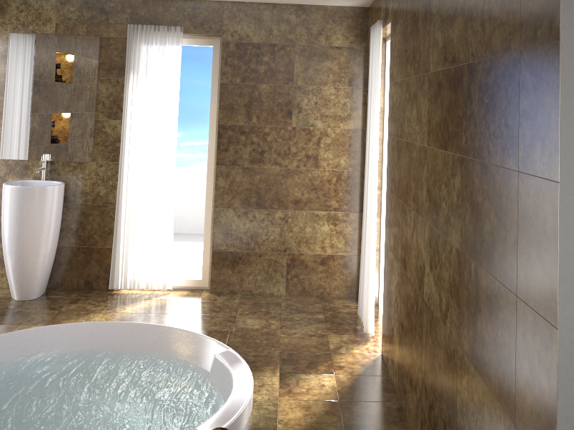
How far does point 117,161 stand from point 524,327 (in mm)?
4181

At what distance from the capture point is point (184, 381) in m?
3.71

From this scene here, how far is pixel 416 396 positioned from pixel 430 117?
53.8 inches

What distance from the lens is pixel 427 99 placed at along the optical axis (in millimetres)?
2946

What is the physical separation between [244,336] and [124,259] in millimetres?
1682

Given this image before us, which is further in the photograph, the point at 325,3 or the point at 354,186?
the point at 354,186

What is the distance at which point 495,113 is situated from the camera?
6.54 ft

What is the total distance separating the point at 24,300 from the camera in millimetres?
5220

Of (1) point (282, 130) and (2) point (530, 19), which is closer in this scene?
(2) point (530, 19)

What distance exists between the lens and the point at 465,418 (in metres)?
2.43

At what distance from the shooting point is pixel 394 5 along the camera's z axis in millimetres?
3843

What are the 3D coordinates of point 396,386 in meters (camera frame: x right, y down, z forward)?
(0.63, 0.95, 3.83)

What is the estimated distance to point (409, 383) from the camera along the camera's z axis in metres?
3.45

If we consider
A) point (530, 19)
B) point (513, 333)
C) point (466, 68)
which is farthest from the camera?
point (466, 68)

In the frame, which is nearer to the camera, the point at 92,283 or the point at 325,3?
the point at 325,3

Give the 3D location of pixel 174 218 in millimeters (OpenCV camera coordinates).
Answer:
(-1408, 31, 8058)

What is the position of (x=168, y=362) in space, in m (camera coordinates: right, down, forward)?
(-0.69, 0.83, 3.95)

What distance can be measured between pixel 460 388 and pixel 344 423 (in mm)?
1119

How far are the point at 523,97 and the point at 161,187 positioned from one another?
13.2 ft

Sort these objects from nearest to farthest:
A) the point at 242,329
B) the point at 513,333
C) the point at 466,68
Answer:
1. the point at 513,333
2. the point at 466,68
3. the point at 242,329

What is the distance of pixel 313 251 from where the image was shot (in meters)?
5.49

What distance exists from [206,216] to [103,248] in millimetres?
894

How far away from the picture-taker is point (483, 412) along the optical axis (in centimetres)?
222
